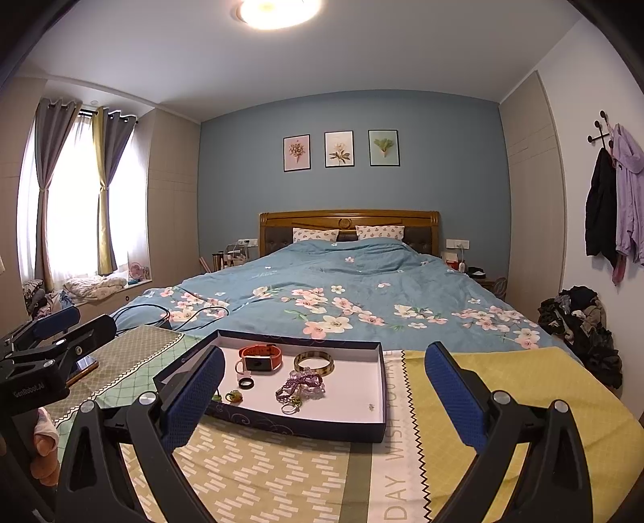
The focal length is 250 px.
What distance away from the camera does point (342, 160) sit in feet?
7.507

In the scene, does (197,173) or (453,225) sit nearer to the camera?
(453,225)

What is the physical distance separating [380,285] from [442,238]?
4.640ft

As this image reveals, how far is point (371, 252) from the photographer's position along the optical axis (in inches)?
76.74

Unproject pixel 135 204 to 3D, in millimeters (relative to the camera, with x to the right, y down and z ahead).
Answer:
(-2002, -795, 1992)

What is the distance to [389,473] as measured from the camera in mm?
172

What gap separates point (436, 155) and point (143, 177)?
3013 millimetres

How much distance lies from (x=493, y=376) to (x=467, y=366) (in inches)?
1.94

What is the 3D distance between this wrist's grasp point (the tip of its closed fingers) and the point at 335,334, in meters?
0.512

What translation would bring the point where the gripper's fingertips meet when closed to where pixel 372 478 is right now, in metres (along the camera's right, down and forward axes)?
(0.044, 0.147, 0.040)

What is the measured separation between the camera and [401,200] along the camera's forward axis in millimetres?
2248

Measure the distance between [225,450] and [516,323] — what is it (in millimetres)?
883

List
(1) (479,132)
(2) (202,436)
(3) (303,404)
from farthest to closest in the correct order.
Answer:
(1) (479,132) > (3) (303,404) > (2) (202,436)

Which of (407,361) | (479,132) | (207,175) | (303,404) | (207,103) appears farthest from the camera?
(207,175)

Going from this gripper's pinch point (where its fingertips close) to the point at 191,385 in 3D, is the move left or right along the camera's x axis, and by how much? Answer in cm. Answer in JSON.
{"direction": "left", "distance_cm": 4.9}

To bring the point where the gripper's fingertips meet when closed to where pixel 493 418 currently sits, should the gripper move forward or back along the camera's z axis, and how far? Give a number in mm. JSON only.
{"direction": "back", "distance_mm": 74}

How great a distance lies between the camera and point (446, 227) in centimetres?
219.6

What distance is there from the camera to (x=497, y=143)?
1849mm

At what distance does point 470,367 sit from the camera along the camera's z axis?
1.063ft

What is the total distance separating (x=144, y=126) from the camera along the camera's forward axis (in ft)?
5.915

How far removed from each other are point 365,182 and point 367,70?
1171 mm

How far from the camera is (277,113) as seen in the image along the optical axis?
2.315 m

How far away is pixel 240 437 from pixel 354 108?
109.18 inches

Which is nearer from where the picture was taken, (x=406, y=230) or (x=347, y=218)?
(x=406, y=230)

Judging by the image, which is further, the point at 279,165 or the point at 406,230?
the point at 279,165

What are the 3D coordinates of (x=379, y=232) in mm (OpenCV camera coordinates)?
(493, -408, 2118)

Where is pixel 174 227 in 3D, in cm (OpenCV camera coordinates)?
(-169.0, -58.7, 241.1)
